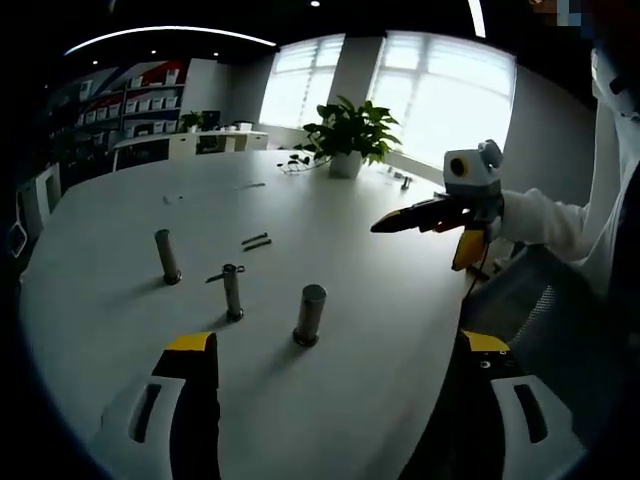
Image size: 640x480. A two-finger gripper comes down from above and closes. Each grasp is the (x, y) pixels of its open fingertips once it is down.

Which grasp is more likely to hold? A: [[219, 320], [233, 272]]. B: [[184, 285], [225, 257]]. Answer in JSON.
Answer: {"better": "A", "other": "misses"}

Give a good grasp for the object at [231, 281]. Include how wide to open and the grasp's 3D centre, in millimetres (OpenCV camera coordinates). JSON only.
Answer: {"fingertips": [[207, 312], [250, 277]], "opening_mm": 62, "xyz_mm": [-97, 47, 179]}

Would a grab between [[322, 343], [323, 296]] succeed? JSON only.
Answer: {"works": true}

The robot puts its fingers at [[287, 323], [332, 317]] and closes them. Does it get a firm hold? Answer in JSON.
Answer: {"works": true}

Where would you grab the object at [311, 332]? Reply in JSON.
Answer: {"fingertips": [[286, 310], [331, 321]]}

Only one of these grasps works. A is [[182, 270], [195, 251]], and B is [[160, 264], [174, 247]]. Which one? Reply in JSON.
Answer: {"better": "B", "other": "misses"}

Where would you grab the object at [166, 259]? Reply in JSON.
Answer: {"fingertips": [[151, 261], [182, 252]]}

